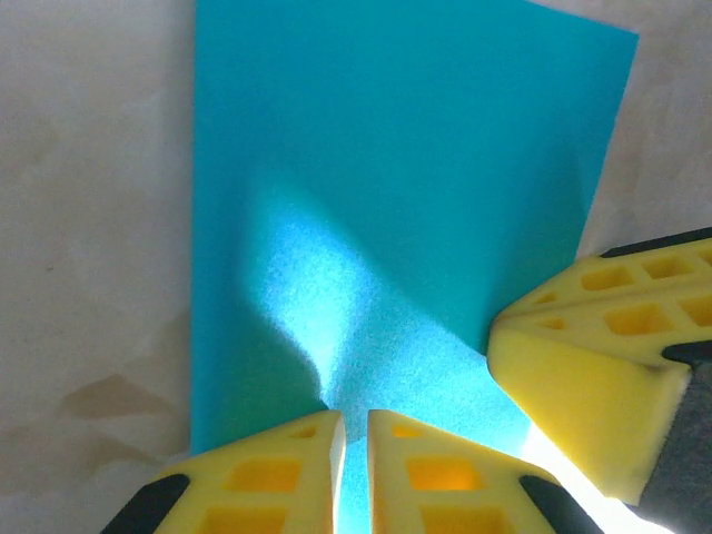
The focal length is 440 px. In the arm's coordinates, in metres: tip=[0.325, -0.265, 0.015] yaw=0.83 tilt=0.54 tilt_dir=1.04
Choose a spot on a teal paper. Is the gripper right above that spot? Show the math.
Teal paper: at (398, 155)
Where the gripper would land: (351, 429)
Offset right in the image ≈ 0.008 m
Offset up in the image ≈ 0.058 m
Image right, in the arm's axes = (cos(yaw), sin(yaw)) = (cos(0.83), sin(0.83)) = (0.675, 0.738)
Image up, in the arm's axes = (-sin(yaw), cos(yaw)) = (-0.738, 0.675)
Move = offset right * image right + offset up * image up = 0.008 * (0.675, 0.738) + 0.058 * (-0.738, 0.675) = (-0.037, 0.045) m
Target = tip + move = (0.325, -0.265) + (-0.037, 0.045) = (0.288, -0.220) m
Distance to move = sqrt((-0.037)^2 + 0.045^2) = 0.058 m
Lined up (within 0.02 m)? 0.058 >= 0.02, so no
